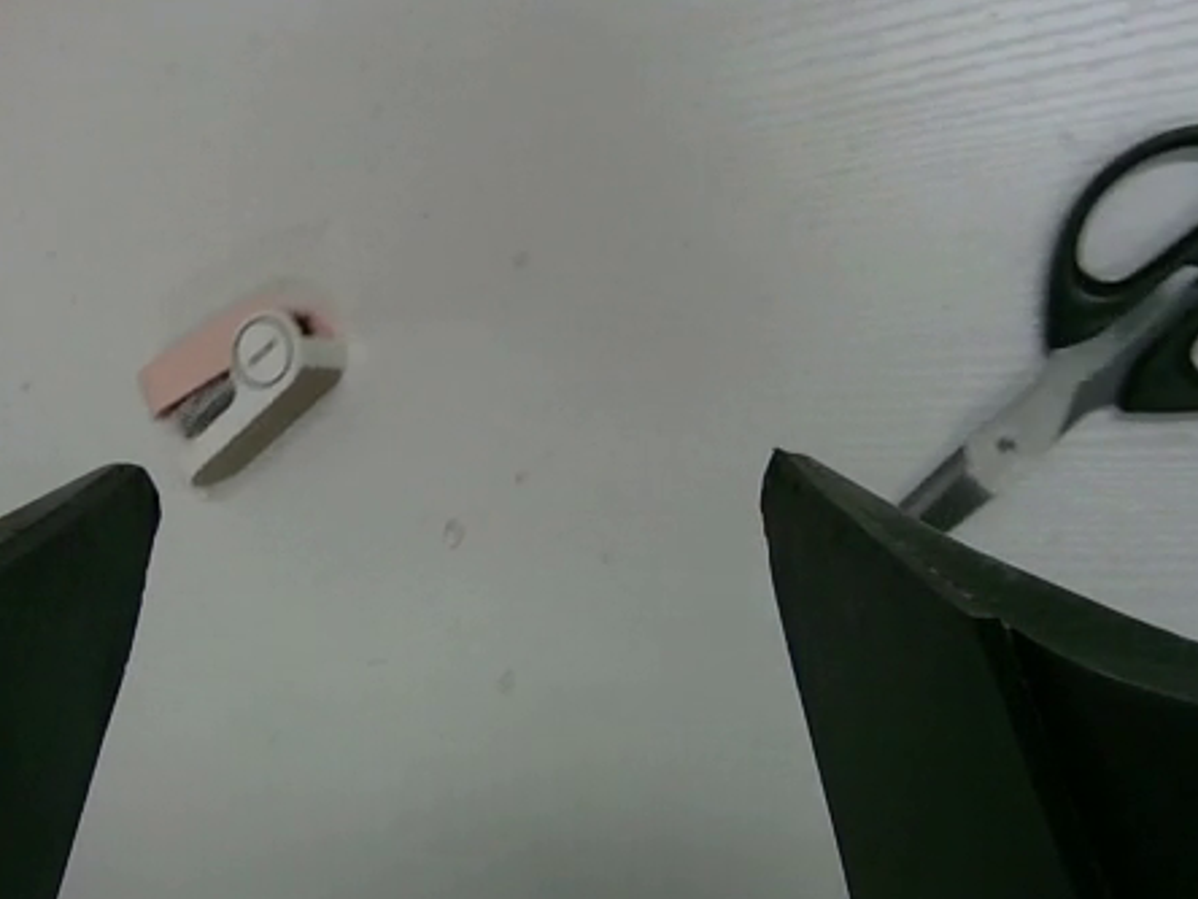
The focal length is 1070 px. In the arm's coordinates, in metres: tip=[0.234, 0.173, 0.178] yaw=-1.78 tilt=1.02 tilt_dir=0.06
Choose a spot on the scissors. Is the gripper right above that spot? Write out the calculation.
Scissors: pixel (1150, 298)
Going straight down, the gripper lands at: (707, 461)
Gap right in the image ≈ 0.108 m
Gap up in the image ≈ 0.037 m
Image right, in the arm's axes = (cos(yaw), sin(yaw)) = (cos(-1.78), sin(-1.78)) = (-0.208, -0.978)
Image up, in the arm's axes = (-sin(yaw), cos(yaw)) = (0.978, -0.208)
Move = gap right * image right + gap up * image up = 0.108 * (-0.208, -0.978) + 0.037 * (0.978, -0.208) = (0.014, -0.113) m
Target = tip + move = (0.234, 0.173) + (0.014, -0.113) = (0.248, 0.060) m
Length of the move = sqrt(0.014^2 + (-0.113)^2) = 0.114 m
Lined up (within 0.02 m)? 0.114 >= 0.02, so no
